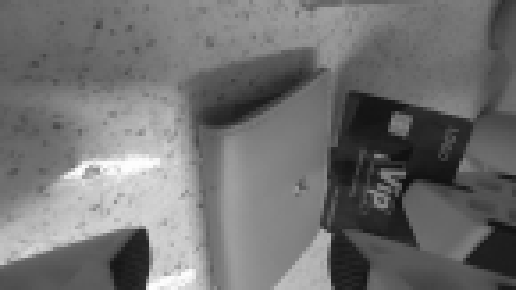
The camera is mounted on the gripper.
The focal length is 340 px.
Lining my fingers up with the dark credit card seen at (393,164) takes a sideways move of 3 in right.
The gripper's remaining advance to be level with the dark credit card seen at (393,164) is 3 in.
